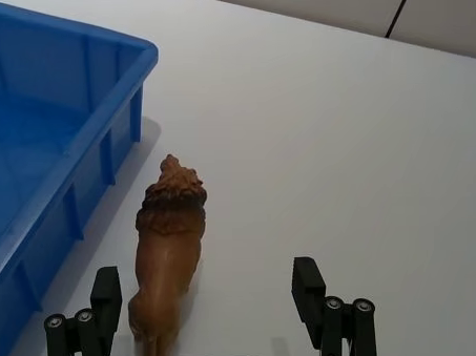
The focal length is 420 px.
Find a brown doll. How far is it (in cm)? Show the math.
Location: (168, 242)
Endpoints: (136, 261), (197, 266)
Apparent span = √((197 − 136)² + (266 − 261)²) = 61 px
True span ≈ 2.9 cm
Depth = focal length × true span ÷ apparent span = 420 × 2.9 ÷ 61 = 20.0 cm
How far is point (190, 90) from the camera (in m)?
0.369
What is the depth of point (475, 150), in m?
0.356
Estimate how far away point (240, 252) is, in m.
0.261
